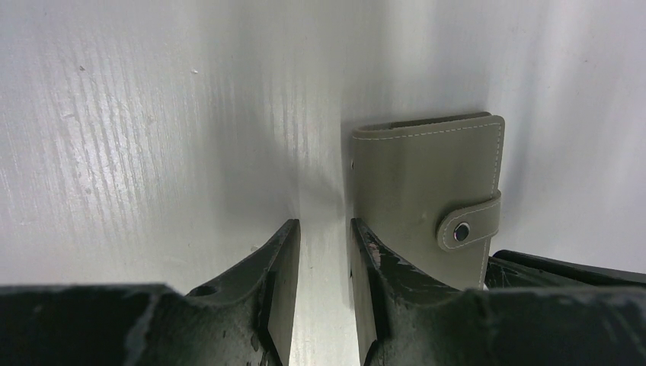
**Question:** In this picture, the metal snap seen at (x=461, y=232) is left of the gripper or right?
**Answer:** Hmm, right.

